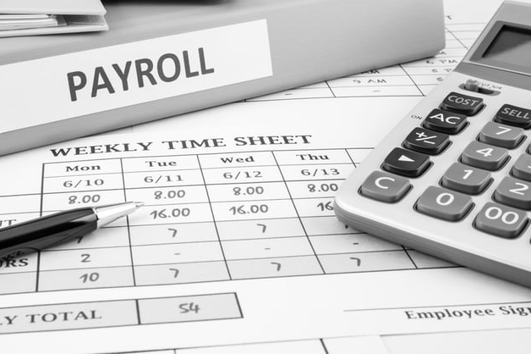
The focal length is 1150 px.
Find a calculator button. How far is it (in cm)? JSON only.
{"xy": [444, 204], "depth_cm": 30.0}
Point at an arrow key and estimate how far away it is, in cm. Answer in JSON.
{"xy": [406, 163], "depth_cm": 31.6}
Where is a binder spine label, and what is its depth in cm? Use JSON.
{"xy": [128, 74], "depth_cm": 36.0}
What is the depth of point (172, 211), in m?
0.32
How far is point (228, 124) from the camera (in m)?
0.37
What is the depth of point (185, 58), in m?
0.37
